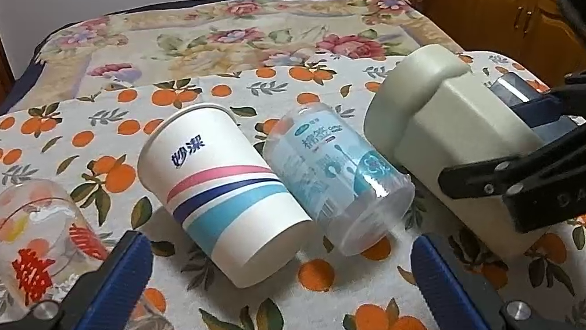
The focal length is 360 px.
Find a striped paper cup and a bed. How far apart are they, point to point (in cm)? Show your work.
Striped paper cup: pixel (222, 192), depth ≈ 16.6 cm
Bed: pixel (227, 36), depth ≈ 105.4 cm
Difference across the image ≈ 36.2 cm
Depth difference = 105.4 - 16.6 = 88.8 cm
Straight-line distance = sqrt(difference across the image^2 + depth difference^2) = sqrt(36.2^2 + 88.8^2) = 95.9 cm
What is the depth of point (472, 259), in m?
0.198
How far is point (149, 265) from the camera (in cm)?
11.0
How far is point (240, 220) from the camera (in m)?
0.159
